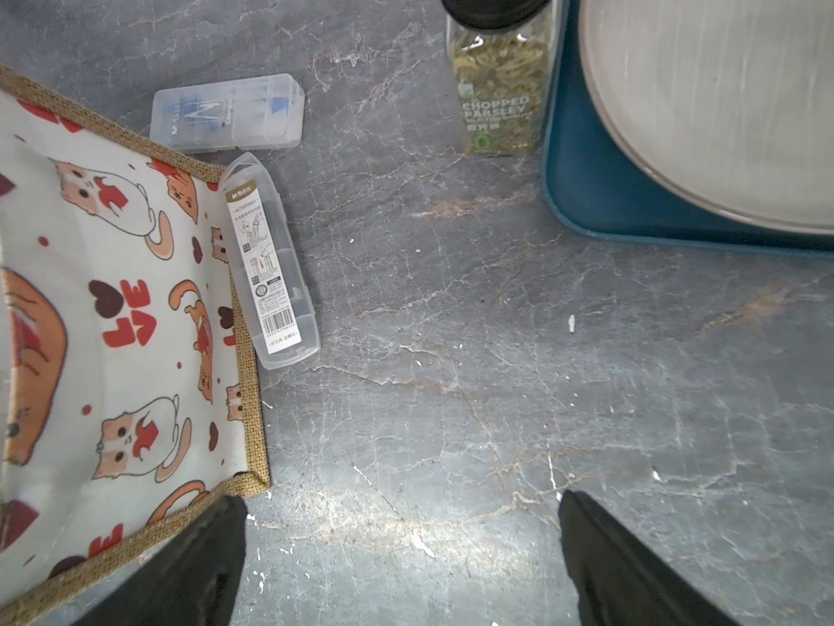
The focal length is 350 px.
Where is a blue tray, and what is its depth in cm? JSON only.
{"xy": [602, 196], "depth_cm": 18.9}
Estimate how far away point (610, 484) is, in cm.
18.6
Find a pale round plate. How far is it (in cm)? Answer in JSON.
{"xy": [755, 98], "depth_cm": 16.7}
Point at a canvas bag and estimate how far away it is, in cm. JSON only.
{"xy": [88, 426], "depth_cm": 13.1}
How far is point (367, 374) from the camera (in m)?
0.228
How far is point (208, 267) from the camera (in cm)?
24.2
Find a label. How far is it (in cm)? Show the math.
Location: (258, 253)
Edge pixels: (239, 186), (285, 348)
Apparent size = √((285 - 239)² + (348 - 186)²) = 168 px
Actual size ≈ 11.0 cm
Distance = focal length · actual size / apparent size = 350 · 11.0 / 168 = 22.9 cm
